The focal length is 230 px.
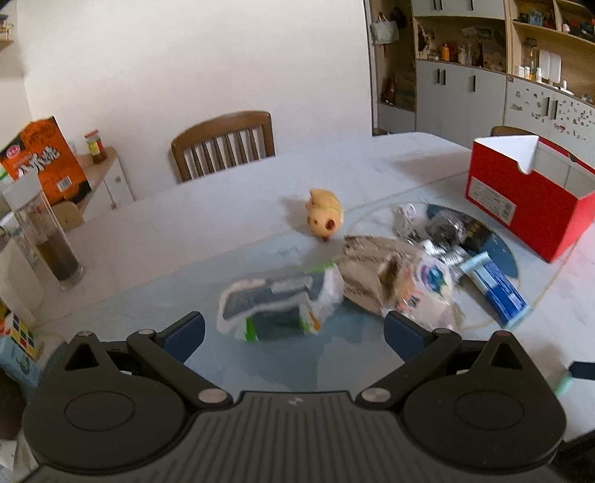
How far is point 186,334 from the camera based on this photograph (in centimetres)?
10.2

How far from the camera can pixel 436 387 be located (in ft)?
0.158

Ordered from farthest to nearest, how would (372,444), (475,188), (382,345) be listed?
(475,188) > (382,345) > (372,444)

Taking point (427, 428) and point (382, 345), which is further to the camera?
point (382, 345)

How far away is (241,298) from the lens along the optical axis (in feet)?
0.638

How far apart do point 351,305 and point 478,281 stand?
0.158m

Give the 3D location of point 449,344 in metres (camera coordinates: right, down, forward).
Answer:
(0.060, 0.035, 0.070)

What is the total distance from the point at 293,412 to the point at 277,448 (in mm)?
12

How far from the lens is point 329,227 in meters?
0.297

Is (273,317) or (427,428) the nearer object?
(427,428)

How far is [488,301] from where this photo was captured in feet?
0.649

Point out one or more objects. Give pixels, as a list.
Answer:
- wooden chair (222,145)

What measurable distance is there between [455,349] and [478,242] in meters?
0.238

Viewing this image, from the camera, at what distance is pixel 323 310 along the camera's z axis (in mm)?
192

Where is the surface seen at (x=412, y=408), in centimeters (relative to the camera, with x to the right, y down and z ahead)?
(3.0, 3.9, 4.3)

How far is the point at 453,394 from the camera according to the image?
0.145 feet

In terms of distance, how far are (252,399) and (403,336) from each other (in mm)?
80

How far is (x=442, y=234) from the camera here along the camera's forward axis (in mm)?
249
